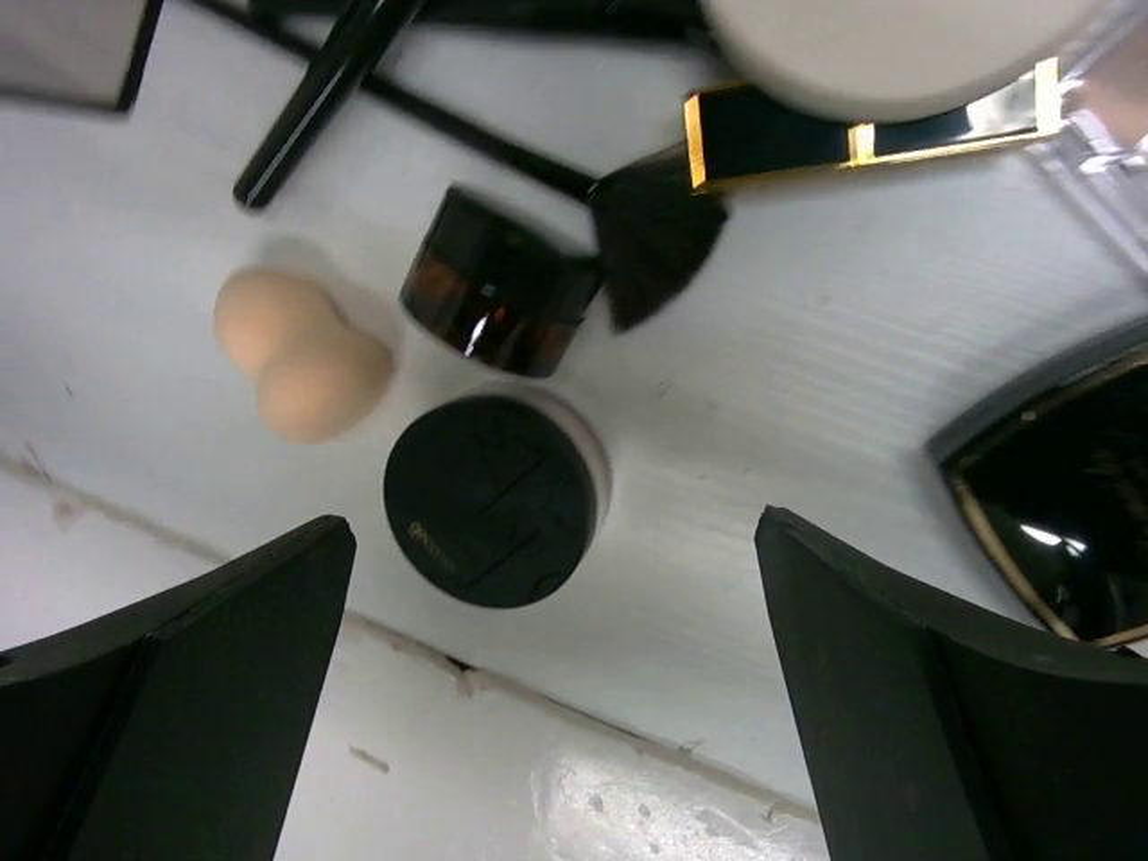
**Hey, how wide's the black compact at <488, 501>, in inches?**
Probably around 2.4in.

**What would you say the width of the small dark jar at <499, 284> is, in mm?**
43mm

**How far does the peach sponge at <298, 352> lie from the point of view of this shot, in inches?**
Estimated at 7.8in.

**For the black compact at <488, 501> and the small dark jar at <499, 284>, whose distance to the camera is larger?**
The black compact is the farther one.

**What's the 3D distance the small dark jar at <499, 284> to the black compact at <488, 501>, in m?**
They're about 0.061m apart.

